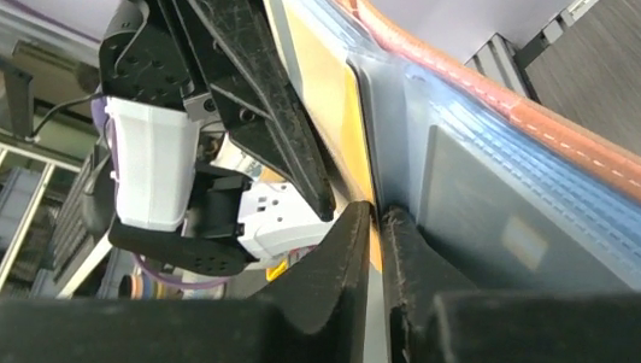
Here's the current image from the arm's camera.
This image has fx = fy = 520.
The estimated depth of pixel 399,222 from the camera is 121 millimetres.
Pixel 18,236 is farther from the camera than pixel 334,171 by 3561 millimetres.
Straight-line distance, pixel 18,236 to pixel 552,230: 4162 millimetres.
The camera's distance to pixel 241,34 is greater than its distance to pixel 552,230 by 79 millimetres.
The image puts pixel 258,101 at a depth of 179 millimetres.
